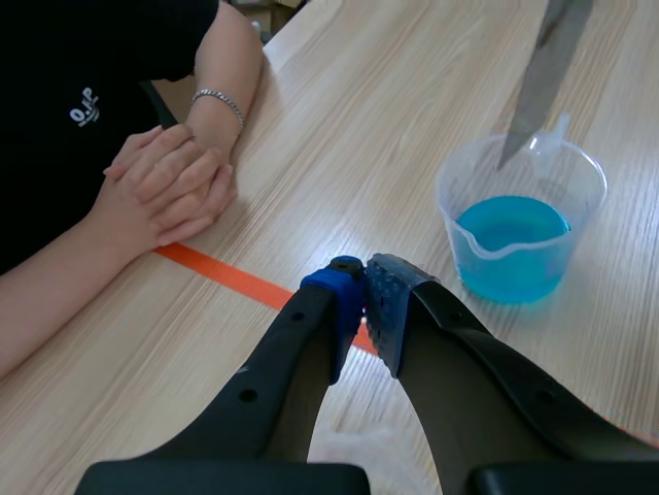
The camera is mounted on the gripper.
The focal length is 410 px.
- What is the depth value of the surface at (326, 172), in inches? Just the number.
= 16.5
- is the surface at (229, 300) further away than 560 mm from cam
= no
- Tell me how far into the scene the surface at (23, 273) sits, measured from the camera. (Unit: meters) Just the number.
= 0.372
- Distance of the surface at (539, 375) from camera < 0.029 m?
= no
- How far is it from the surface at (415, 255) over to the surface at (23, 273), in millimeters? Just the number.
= 358
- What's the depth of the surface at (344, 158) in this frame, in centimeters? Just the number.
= 42.7
